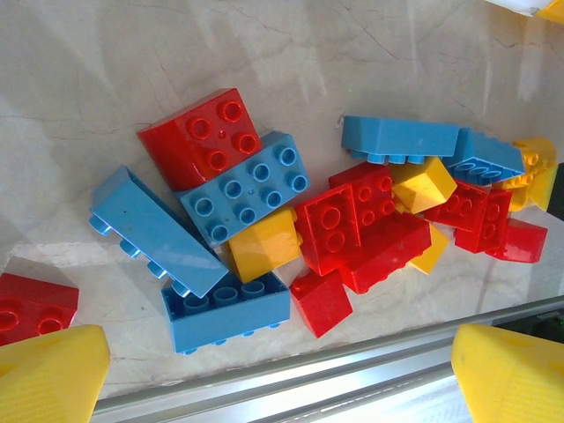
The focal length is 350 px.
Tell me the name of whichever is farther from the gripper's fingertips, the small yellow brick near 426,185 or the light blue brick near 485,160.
light blue brick
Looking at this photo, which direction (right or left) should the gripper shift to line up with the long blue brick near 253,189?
left
